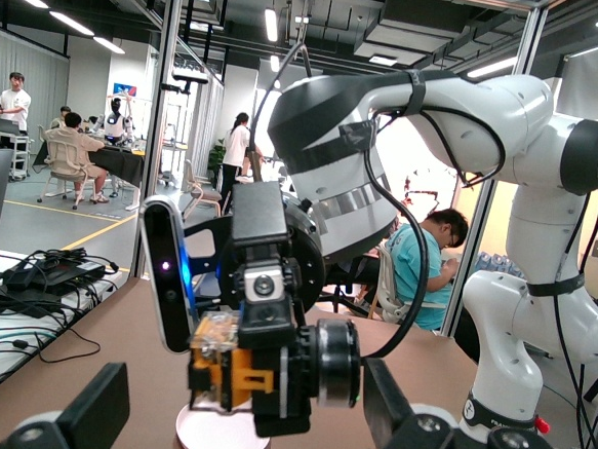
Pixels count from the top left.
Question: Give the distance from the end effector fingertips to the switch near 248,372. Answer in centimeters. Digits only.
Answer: 0.6

